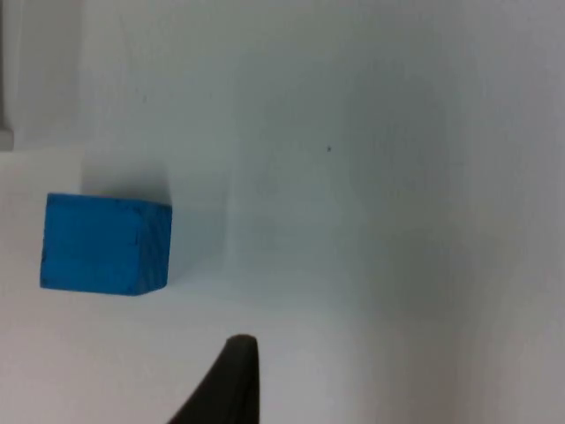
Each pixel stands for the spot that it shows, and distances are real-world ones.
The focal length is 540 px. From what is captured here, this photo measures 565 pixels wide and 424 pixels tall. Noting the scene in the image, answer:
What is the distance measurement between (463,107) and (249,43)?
12.7 cm

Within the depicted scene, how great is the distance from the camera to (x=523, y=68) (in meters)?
0.299

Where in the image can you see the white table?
(371, 177)

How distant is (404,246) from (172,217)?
0.134 meters

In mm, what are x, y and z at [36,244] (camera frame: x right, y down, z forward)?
(-144, 10, 320)

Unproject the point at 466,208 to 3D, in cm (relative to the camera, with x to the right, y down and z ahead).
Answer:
(10.2, -1.1, 29.7)

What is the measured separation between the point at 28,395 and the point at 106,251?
0.385ft

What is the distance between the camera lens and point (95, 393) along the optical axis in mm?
313

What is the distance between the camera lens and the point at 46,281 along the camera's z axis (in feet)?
0.883

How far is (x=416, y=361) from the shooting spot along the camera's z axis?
29.6 cm

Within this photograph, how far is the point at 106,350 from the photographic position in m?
0.313

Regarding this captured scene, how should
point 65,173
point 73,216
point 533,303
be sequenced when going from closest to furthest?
point 73,216, point 533,303, point 65,173

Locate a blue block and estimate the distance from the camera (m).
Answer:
[104,245], 0.266 m

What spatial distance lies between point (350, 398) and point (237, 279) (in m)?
0.091

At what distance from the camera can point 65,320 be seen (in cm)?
31.6

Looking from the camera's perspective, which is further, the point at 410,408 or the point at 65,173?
the point at 65,173

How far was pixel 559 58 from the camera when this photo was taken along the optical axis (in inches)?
11.70

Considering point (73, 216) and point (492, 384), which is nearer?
point (73, 216)

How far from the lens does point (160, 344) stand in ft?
1.017
